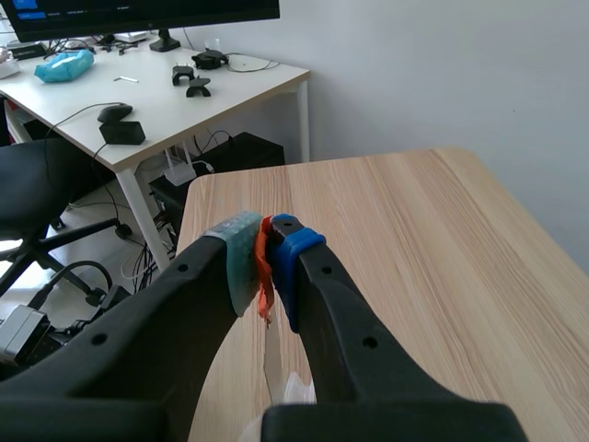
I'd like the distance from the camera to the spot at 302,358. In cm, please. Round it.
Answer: 45 centimeters.
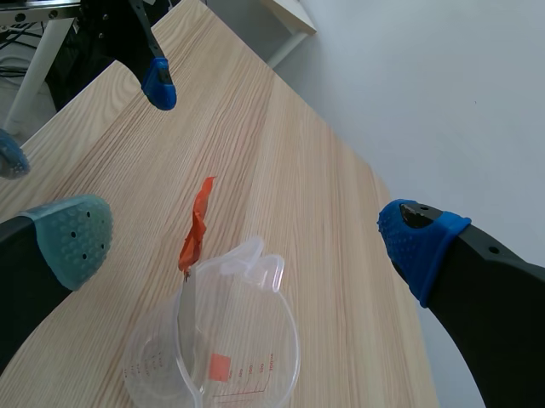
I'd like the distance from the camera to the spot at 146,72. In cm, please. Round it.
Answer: 22 centimeters.
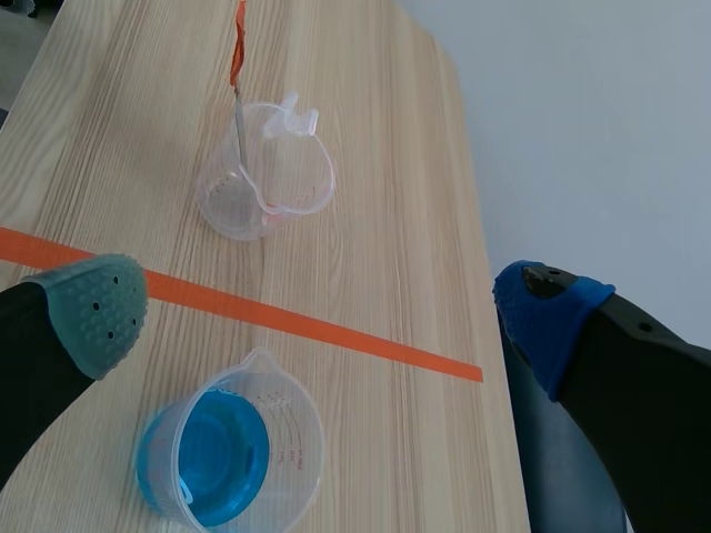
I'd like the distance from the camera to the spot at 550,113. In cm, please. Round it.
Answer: 103 centimeters.
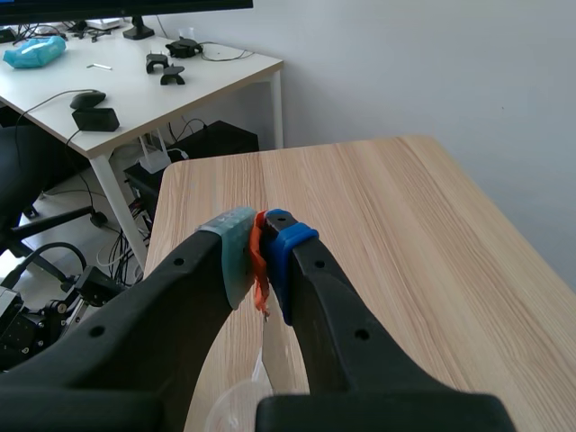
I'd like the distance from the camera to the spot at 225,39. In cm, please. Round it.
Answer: 134 centimeters.
